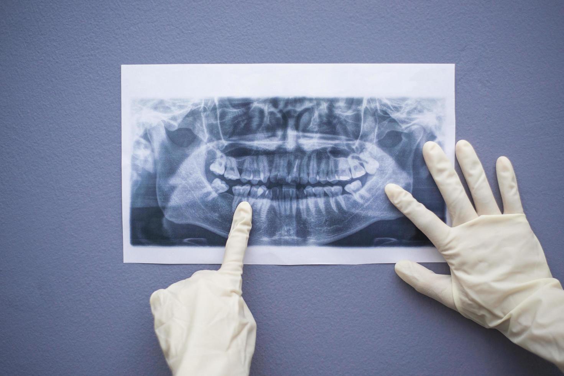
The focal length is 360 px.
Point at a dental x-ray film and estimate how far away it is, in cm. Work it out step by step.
Location: (281, 161)
Edge pixels: (123, 167), (453, 149)
Apparent size = √((453 − 123)² + (167 − 149)²) = 330 px
Real size ≈ 29.5 cm
Depth = focal length × real size / apparent size = 360 × 29.5 / 330 = 32.2 cm
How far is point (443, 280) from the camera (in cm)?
31.4
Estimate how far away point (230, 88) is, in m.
0.326
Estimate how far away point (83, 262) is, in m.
0.329
